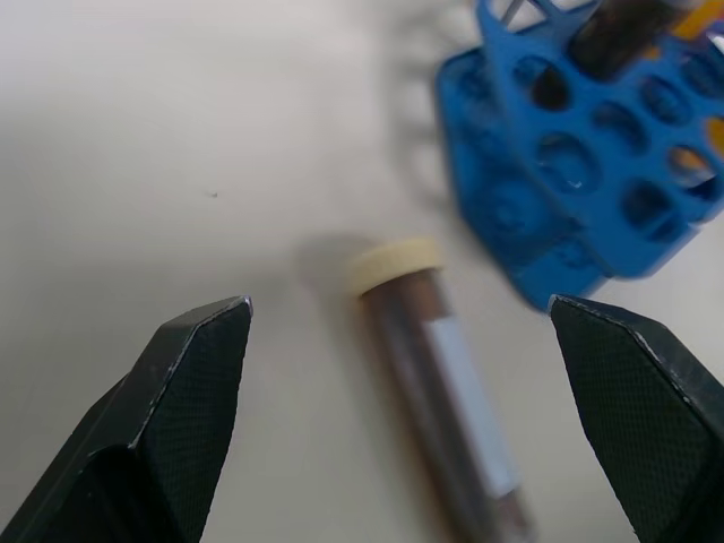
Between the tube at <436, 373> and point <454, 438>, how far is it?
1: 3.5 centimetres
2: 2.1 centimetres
2
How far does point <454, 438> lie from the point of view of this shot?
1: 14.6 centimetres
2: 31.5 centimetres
1
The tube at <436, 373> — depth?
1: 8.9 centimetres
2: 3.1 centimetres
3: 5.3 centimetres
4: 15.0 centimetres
4
